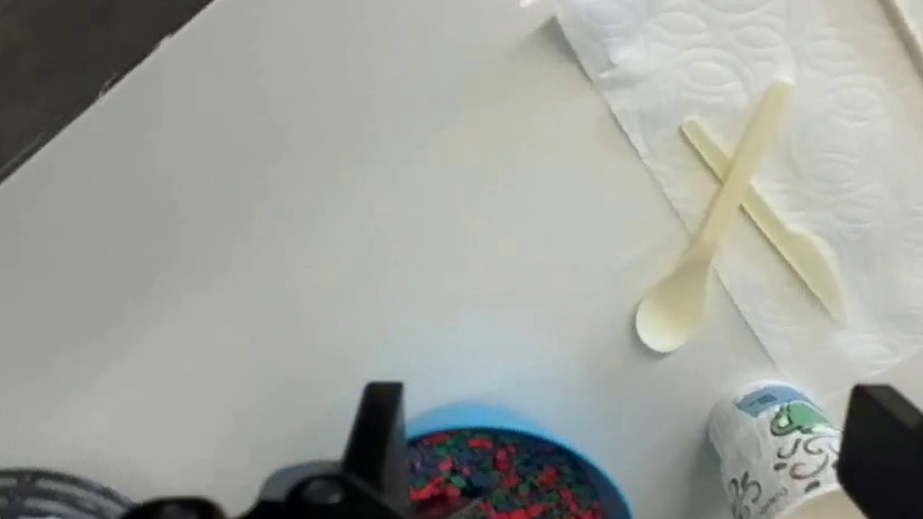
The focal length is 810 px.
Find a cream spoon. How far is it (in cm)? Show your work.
Position in the image: (716, 227)
Endpoints: (647, 349), (782, 123)
Apparent size = √((782 − 647)² + (349 − 123)²) = 263 px
Real size ≈ 13.1 cm
Distance from the camera = focal length × real size ÷ apparent size = 810 × 13.1 ÷ 263 = 40.3 cm
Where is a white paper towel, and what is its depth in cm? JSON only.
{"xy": [850, 174], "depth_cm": 40.0}
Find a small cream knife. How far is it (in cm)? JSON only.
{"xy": [784, 233], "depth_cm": 41.3}
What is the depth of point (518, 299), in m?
0.427
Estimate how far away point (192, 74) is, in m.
0.373
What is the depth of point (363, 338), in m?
0.435
